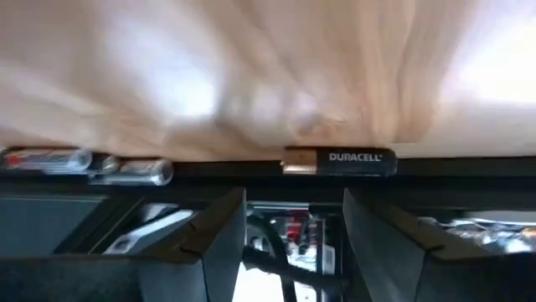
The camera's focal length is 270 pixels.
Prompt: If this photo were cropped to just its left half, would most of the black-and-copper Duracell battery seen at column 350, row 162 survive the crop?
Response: no

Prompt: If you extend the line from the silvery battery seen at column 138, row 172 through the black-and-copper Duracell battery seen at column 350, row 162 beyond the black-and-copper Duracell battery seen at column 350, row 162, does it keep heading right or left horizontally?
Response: right

